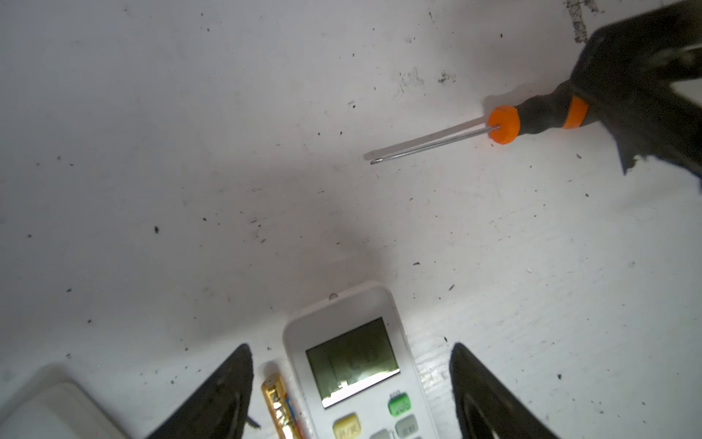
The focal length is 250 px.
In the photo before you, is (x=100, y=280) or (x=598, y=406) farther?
(x=598, y=406)

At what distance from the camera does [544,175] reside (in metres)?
0.147

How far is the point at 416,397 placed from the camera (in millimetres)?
118

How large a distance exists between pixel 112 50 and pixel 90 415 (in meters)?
0.161

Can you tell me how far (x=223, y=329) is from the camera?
0.402 feet

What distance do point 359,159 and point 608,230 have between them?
158mm

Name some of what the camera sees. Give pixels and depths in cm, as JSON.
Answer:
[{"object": "remote", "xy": [353, 364], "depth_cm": 11.5}]

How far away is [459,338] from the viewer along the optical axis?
136 mm

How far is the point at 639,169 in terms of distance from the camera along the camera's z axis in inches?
6.12

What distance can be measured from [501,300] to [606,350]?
2.88 inches

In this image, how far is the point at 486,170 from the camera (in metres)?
0.143

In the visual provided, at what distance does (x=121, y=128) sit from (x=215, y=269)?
0.261 feet

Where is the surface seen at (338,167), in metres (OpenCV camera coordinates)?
(-0.006, -0.023, 0.133)

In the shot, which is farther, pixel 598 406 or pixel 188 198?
pixel 598 406

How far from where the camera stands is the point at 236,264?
0.125 m

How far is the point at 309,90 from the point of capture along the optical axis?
0.134m

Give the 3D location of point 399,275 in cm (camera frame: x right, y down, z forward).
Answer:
(2.7, 3.1, 13.4)
